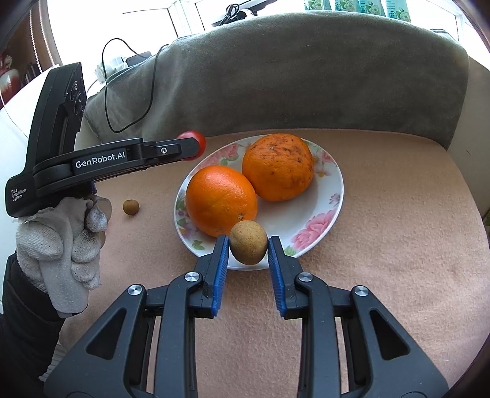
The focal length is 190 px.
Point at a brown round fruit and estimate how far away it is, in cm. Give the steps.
Position in the image: (247, 235)
Endpoints: (248, 220), (248, 264)
Size in the image = 264 - 220 = 44 px
Real size ≈ 2.9 cm
Depth = focal length * real size / size in the image = 190 * 2.9 / 44 = 12.5 cm
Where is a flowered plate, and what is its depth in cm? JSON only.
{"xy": [302, 220], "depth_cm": 16.5}
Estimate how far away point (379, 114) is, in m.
0.201
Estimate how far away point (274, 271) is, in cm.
9.0
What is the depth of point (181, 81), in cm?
23.1
